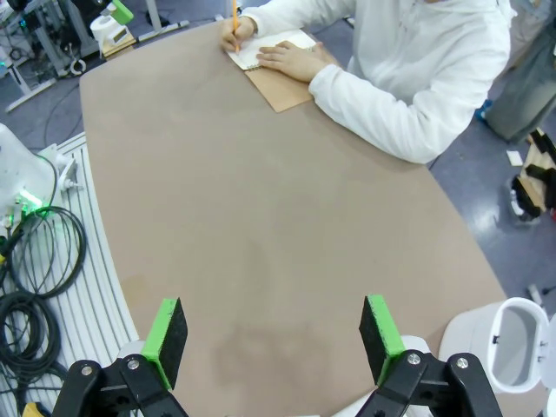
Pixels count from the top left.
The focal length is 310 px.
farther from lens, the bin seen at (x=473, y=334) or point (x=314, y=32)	Point (x=314, y=32)
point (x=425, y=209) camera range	0.536 m
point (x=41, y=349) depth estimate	0.518 m
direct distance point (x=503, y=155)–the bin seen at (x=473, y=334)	1.985 m
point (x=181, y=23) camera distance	2.114 m
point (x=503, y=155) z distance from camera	1.757 m
